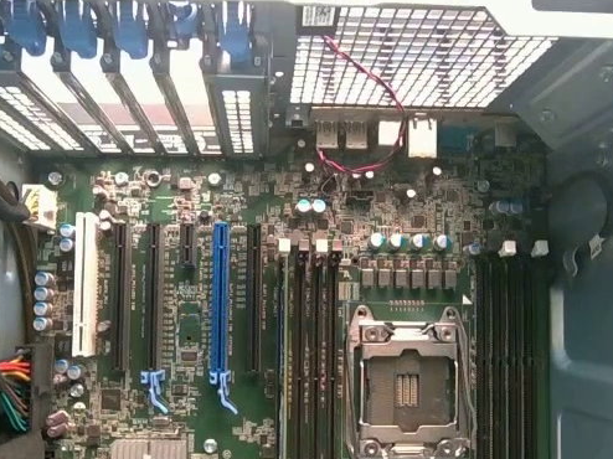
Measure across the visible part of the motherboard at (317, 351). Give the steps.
Real size ≈ 30.9 cm
Endpoints: (57, 359), (546, 345)
Size in the image = √((546 - 57)² + (359 - 345)²) = 489 px
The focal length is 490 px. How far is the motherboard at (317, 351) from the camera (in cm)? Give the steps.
Distance from the camera = focal length × real size / size in the image = 490 × 30.9 / 489 = 31.0 cm
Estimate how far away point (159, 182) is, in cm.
31.1
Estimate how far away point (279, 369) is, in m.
0.301
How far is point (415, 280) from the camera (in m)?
0.305
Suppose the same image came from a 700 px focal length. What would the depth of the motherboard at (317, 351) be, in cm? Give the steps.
Distance from the camera = focal length × real size / size in the image = 700 × 30.9 / 489 = 44.2 cm
